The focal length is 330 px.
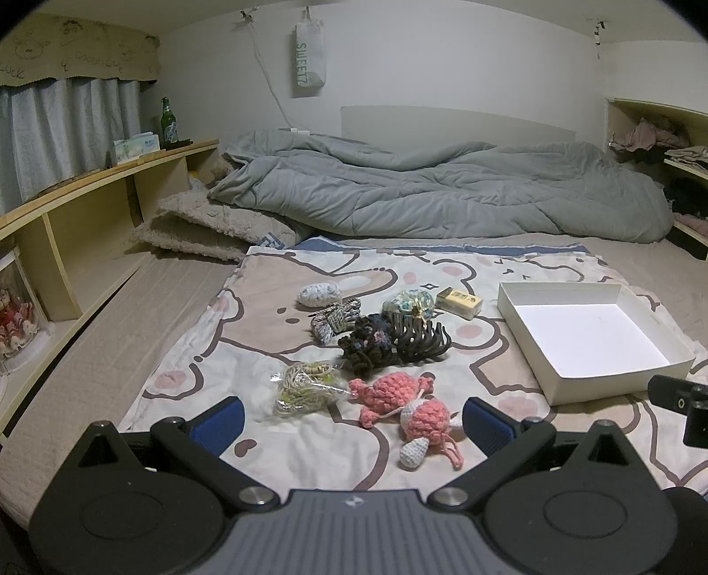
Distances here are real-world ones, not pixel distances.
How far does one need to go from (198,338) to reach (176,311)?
179 mm

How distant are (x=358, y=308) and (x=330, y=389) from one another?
18.0cm

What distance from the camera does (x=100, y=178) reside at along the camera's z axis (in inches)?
22.35

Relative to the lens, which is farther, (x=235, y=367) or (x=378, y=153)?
(x=378, y=153)

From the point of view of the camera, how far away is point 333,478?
0.30 metres

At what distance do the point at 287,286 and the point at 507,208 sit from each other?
726 millimetres

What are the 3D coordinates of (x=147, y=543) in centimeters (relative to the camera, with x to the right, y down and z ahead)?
(-3.6, 3.9, 4.0)

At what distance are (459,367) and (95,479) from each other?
441mm

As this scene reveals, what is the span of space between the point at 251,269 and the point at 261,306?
0.13m

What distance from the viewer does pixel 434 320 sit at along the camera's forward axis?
55.0 centimetres

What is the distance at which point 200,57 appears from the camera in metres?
0.99

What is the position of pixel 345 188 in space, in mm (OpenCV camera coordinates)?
(-27, -398, 922)

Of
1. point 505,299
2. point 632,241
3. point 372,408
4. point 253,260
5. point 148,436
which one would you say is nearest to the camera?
point 148,436

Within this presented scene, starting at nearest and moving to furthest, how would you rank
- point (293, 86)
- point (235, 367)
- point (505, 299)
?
point (235, 367) < point (505, 299) < point (293, 86)

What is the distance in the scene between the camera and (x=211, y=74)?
105.0cm

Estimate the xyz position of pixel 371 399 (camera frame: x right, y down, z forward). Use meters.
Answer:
(0.020, 0.090, 0.384)

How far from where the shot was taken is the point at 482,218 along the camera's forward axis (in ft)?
3.01

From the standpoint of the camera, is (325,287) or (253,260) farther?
(253,260)

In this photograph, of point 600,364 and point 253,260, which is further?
point 253,260

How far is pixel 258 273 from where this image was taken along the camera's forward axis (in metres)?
0.69

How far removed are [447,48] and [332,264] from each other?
3.857ft

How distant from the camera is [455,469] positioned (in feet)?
1.00

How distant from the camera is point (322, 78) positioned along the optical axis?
1059mm
